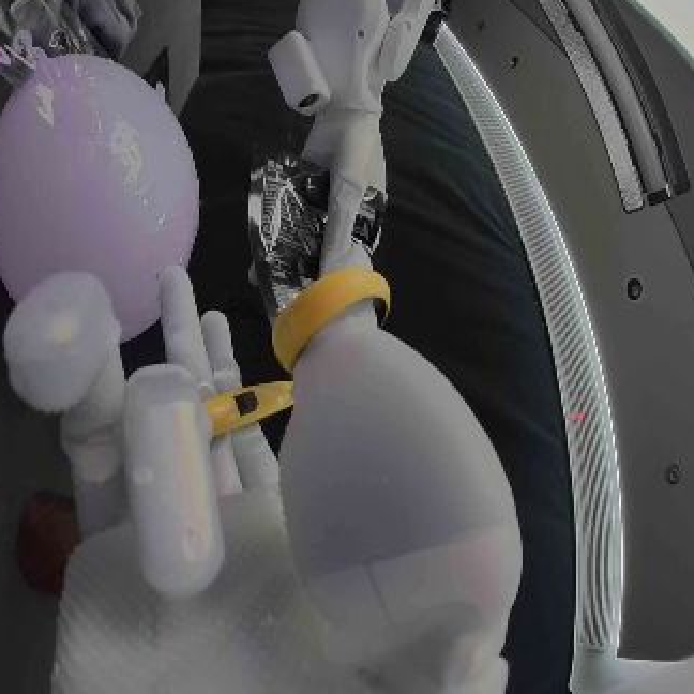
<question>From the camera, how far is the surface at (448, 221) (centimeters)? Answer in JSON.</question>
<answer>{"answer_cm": 125.7}</answer>
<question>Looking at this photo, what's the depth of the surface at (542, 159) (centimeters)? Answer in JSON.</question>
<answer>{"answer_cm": 132.9}</answer>
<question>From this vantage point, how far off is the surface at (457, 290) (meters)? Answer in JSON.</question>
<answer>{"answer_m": 1.137}</answer>
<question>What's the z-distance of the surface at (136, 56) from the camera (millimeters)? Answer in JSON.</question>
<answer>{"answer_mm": 257}</answer>
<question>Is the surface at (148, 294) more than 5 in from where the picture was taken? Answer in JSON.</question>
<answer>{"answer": true}</answer>
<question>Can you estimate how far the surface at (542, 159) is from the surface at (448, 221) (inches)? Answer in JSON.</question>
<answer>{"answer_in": 30.3}</answer>
